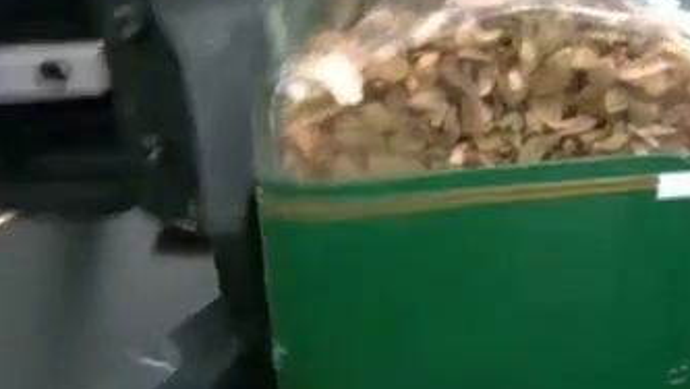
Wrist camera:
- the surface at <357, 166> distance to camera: 6.5 cm
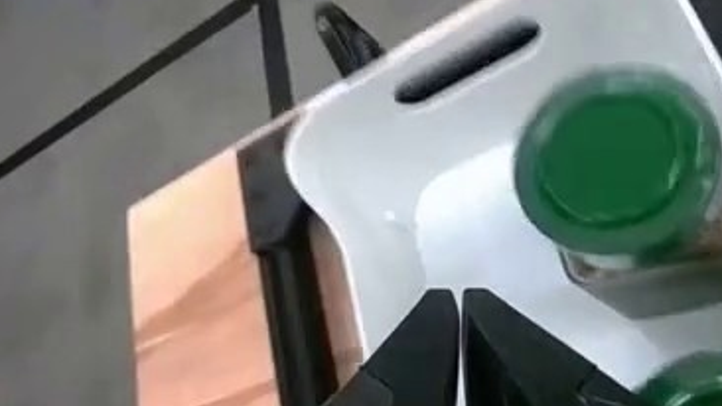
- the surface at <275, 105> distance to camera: 168.3 cm
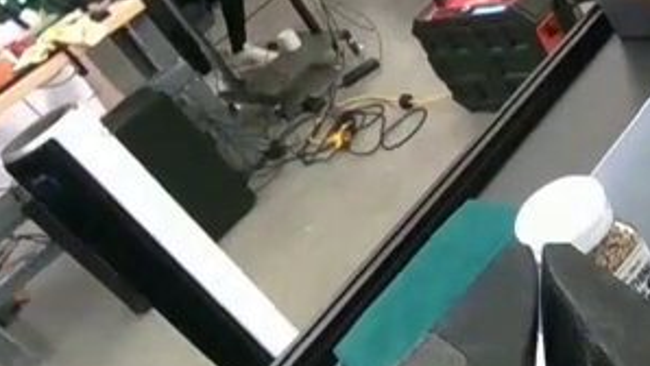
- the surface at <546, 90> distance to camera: 60.1 cm
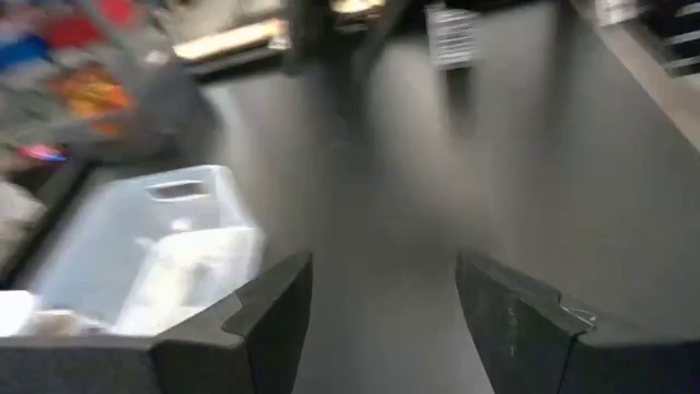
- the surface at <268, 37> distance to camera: 62.9 cm
